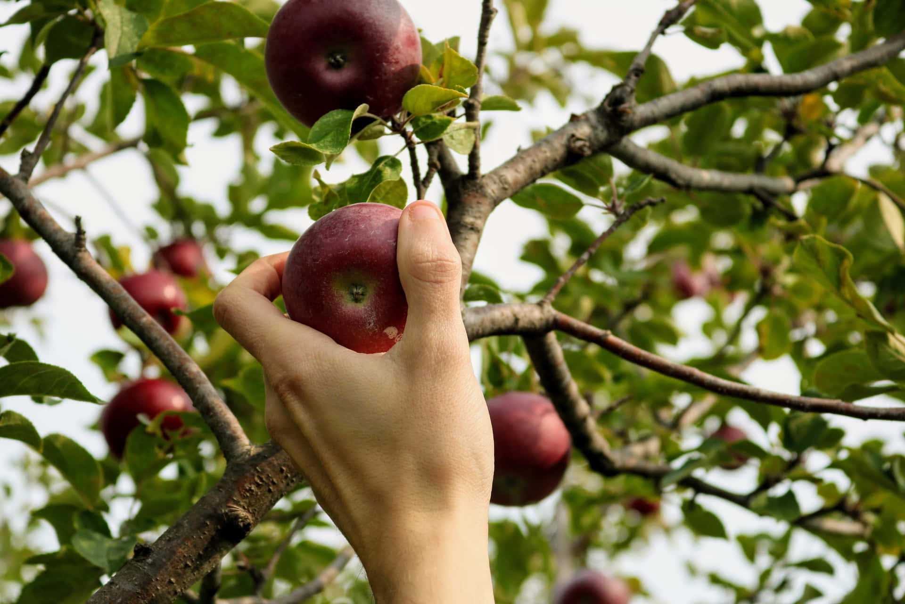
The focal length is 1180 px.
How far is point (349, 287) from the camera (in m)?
0.553
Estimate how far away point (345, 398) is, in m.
0.512
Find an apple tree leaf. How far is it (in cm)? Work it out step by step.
Position in the image: (548, 200)
Opposite edges: (512, 196), (581, 206)
Apparent size = sqrt((581 - 512)**2 + (206 - 196)**2) = 70 px
Real size ~ 4.5 cm
Distance = focal length * real size / apparent size = 1180 * 4.5 / 70 = 75.9 cm
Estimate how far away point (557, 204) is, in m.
0.768
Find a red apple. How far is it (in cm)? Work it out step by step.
Position in the image: (349, 278)
Opposite edges: (346, 205), (355, 350)
Apparent size = sqrt((355 - 346)**2 + (350 - 205)**2) = 145 px
Real size ~ 6.8 cm
Distance = focal length * real size / apparent size = 1180 * 6.8 / 145 = 55.3 cm
